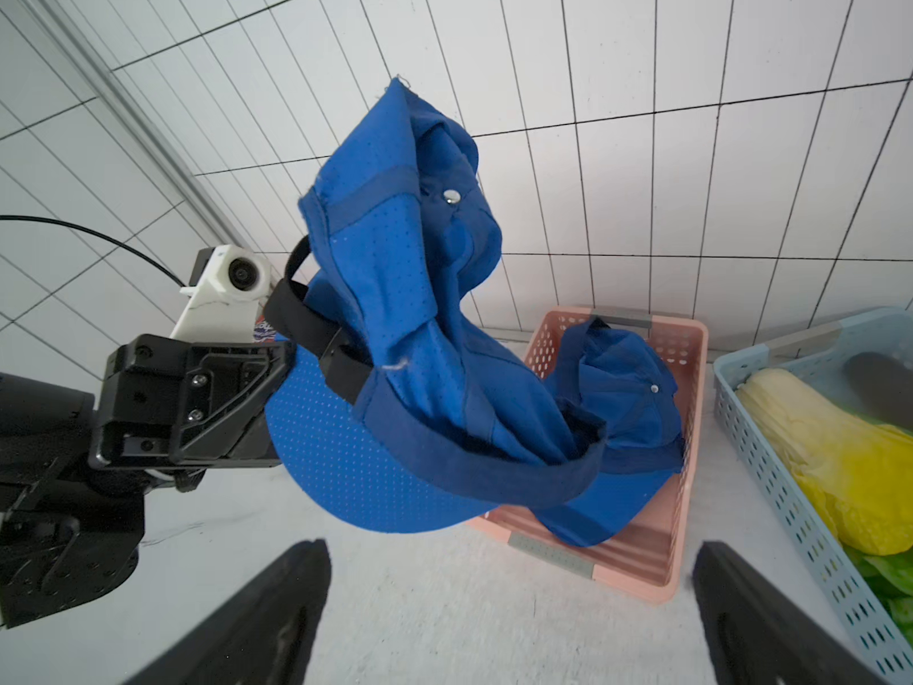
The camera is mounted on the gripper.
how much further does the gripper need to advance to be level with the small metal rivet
112 millimetres
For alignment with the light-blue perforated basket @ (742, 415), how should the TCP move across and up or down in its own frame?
right by 235 millimetres / down by 148 millimetres
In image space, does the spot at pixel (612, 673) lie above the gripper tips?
no
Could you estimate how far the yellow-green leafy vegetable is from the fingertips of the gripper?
365 millimetres
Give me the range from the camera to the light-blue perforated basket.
390 millimetres
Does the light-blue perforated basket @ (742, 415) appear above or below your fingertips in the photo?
above
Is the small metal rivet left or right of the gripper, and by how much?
left by 26 millimetres
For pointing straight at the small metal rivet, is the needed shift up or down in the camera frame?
up
